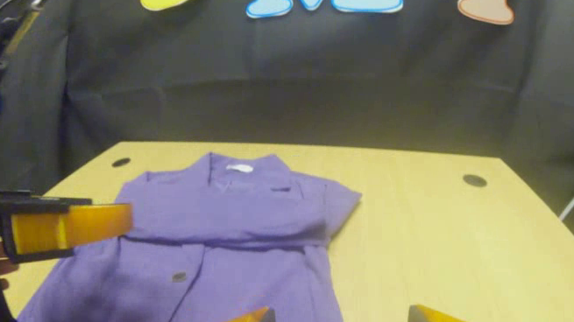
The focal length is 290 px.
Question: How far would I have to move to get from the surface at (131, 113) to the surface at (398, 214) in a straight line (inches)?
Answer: ~32.2 inches.

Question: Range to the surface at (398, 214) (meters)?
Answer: ~0.400 meters.

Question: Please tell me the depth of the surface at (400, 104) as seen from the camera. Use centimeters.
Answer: ~59.9 centimeters.

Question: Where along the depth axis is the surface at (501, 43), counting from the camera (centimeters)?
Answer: ~46.1 centimeters.

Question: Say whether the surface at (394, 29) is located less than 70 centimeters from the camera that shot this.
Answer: Yes.

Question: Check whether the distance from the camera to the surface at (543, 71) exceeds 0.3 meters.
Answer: Yes.

